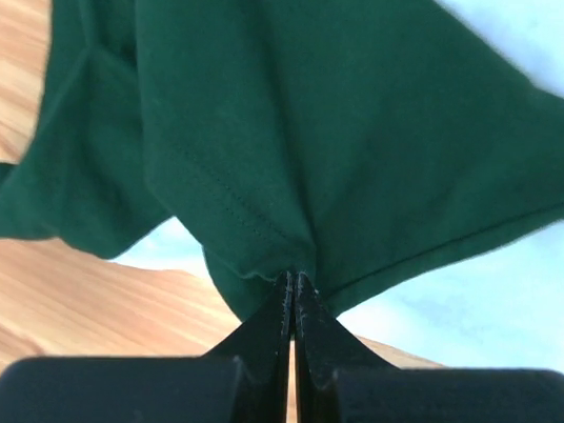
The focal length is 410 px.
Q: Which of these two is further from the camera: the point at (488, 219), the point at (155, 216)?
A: point at (155, 216)
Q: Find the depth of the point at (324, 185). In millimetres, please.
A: 177
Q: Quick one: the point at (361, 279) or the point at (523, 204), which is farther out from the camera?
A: point at (361, 279)
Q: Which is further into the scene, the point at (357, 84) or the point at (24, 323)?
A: point at (24, 323)
